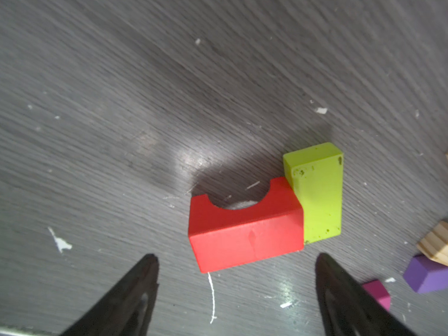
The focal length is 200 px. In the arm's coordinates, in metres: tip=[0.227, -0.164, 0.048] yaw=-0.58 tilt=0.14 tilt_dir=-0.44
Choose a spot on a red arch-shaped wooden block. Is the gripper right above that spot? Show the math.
Red arch-shaped wooden block: pixel (245, 232)
Going straight down, the gripper lands at: (227, 249)
Gap right in the picture ≈ 0.009 m
Gap up in the picture ≈ 0.010 m
Picture right, in the arm's axes = (cos(yaw), sin(yaw)) = (cos(-0.58), sin(-0.58)) = (0.836, -0.548)
Picture up, in the arm's axes = (-sin(yaw), cos(yaw)) = (0.548, 0.836)
Move = gap right · picture right + gap up · picture up = 0.009 · (0.836, -0.548) + 0.010 · (0.548, 0.836) = (0.013, 0.003) m
New position = tip + move = (0.227, -0.164) + (0.013, 0.003) = (0.240, -0.161) m
Length of the move = √(0.013² + 0.003²) = 0.013 m
Lined up (within 0.02 m)? 0.013 < 0.02, so yes
